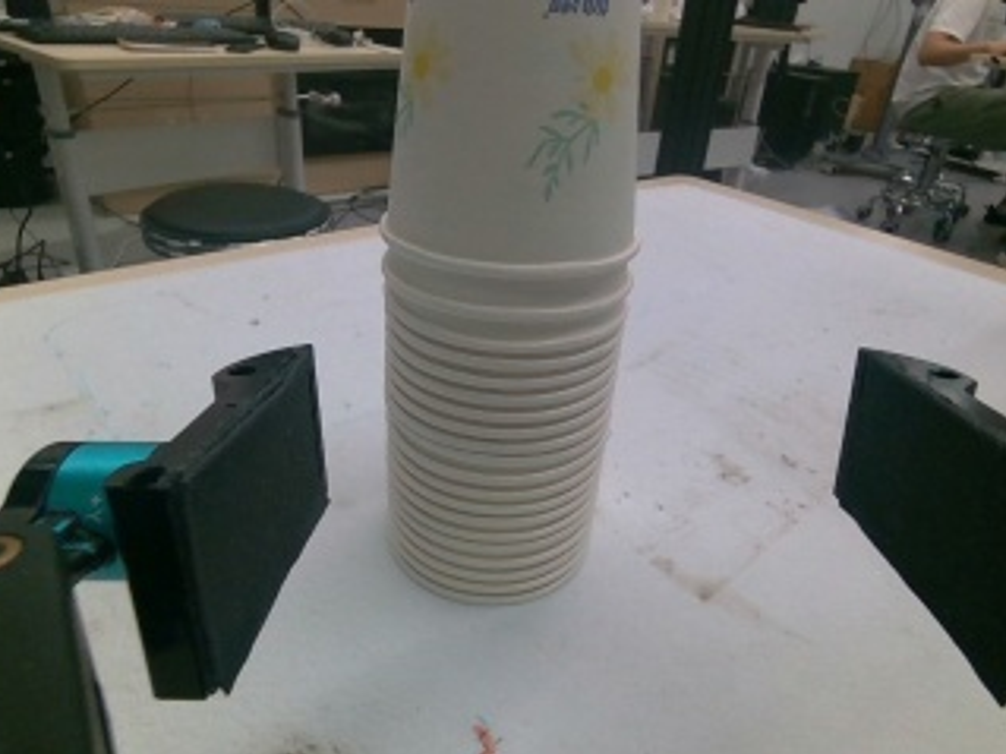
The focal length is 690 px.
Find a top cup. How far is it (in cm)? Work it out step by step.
Location: (512, 165)
Opposite edges: (398, 127), (634, 134)
Span in pixels = sqrt((634 - 398)^2 + (134 - 127)^2) = 236 px
Actual span: about 5.8 cm
Depth = focal length * actual span / span in pixels = 690 * 5.8 / 236 = 17.0 cm
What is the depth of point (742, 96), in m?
2.740
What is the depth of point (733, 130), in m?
2.541
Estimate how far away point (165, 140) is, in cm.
167.0
